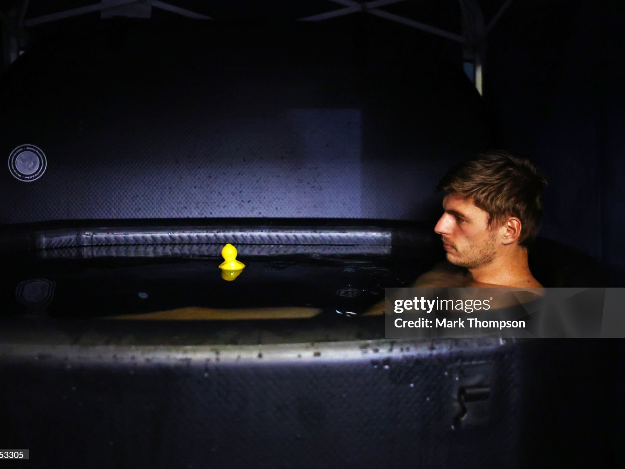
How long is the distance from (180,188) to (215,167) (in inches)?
9.0

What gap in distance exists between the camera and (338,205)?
303 cm

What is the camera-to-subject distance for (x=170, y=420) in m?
0.93

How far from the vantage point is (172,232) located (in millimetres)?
2474

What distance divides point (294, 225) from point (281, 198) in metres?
0.59

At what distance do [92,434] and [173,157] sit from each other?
7.48 feet

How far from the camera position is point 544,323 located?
1.00 m

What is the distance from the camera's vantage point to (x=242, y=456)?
3.10 ft

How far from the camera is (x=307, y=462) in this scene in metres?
0.96

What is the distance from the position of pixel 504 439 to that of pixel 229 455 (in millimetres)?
516

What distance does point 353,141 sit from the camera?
120 inches

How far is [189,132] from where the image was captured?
10.00 feet

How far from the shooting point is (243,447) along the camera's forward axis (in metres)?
0.94

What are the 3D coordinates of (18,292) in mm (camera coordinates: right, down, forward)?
(-984, 193, 1785)

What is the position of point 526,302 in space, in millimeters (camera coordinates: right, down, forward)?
(417, 133, 1032)

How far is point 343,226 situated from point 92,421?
1.67 m

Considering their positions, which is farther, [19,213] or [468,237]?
[19,213]

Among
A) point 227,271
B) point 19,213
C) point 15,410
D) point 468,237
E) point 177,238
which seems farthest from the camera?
point 19,213

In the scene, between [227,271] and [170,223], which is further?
[170,223]

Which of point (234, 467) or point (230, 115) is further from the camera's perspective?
point (230, 115)

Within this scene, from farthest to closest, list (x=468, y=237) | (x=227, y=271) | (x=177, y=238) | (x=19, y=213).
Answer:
1. (x=19, y=213)
2. (x=177, y=238)
3. (x=227, y=271)
4. (x=468, y=237)

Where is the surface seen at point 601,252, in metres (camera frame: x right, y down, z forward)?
(0.93, 0.06, 1.71)

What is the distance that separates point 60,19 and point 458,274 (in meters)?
2.99
